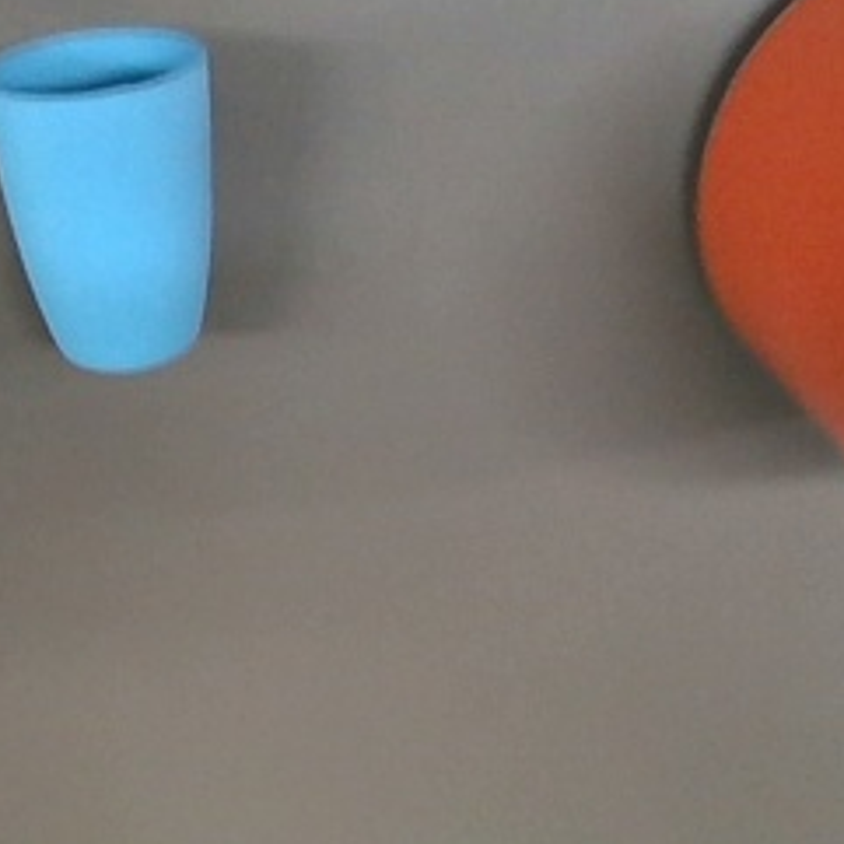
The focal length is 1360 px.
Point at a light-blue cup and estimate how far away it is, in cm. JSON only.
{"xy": [99, 117], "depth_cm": 43.0}
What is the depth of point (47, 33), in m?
0.491
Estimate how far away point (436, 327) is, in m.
0.536
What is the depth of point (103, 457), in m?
0.565
